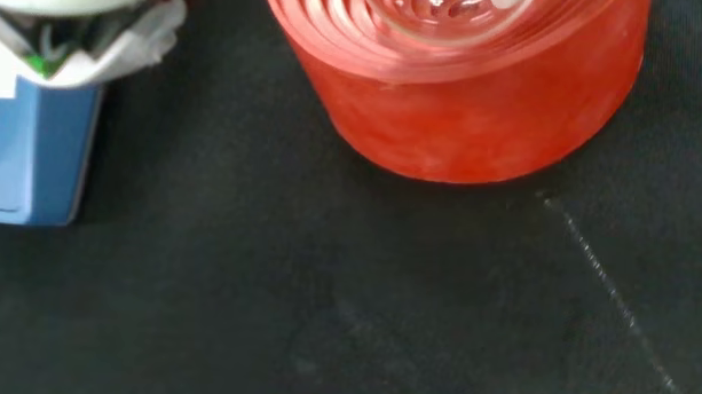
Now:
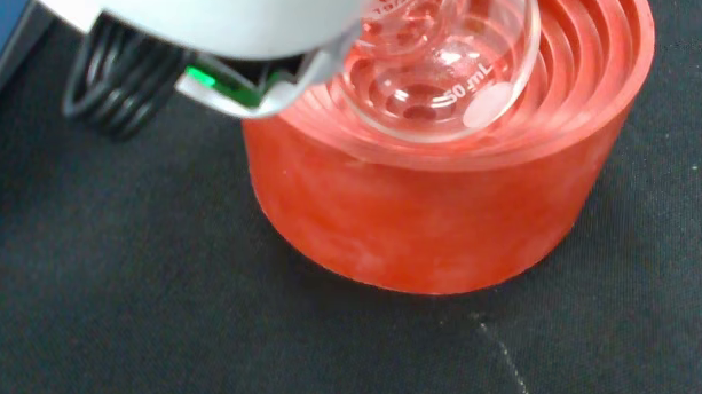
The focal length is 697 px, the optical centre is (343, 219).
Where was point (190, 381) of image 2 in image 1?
[302, 286]
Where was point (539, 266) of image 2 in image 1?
[601, 134]
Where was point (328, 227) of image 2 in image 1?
[388, 140]
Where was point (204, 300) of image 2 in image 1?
[303, 218]
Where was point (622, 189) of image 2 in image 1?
[685, 39]
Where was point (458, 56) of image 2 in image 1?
out of view
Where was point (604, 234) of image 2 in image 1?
[666, 89]
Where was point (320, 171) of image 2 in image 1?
[363, 97]
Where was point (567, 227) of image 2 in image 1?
[622, 92]
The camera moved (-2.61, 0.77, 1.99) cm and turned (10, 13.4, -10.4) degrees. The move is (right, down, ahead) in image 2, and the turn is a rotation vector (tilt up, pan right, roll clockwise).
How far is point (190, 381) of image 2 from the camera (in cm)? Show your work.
Match in image 1: (302, 286)
Lens distortion: small
Without the rotation = (302, 286) rotated by (-10, -13.4, 10.4) degrees = (105, 393)
Parallax in x = 105 − 190 = -85 px
Pixels from centre = 105 − 343 = -238 px
Depth = (focal length × move right − pixels from centre × move ahead) / parallax = (697 × (-2.61) − (-238) × 1.99) / (-85) = (-1819.17 − (-473.62)) / (-85) = -1345.55 / (-85) = 15.8 cm
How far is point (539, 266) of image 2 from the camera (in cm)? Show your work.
Match in image 1: (601, 134)
Lens distortion: small
Without the rotation = (601, 134) rotated by (-10, -13.4, 10.4) degrees = (427, 288)
Parallax in x = 427 − 539 = -112 px
Pixels from centre = 427 − 343 = 84 px
Depth = (focal length × move right − pixels from centre × move ahead) / parallax = (697 × (-2.61) − 84 × 1.99) / (-112) = (-1819.17 − 167.16) / (-112) = -1986.33 / (-112) = 17.7 cm
